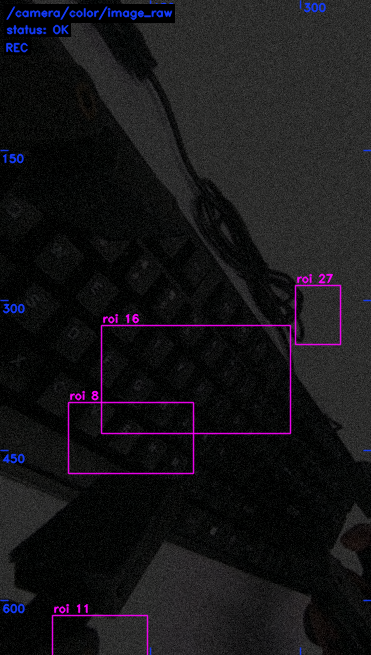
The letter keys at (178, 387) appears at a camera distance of 0.16 meters.
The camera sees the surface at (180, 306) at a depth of 0.15 meters.
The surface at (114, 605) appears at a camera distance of 0.06 meters.
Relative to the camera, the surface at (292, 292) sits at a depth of 0.23 meters.
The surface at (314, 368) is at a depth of 0.28 meters.
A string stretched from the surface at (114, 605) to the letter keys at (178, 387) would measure 0.10 meters.
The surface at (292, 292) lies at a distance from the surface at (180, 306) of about 0.11 meters.
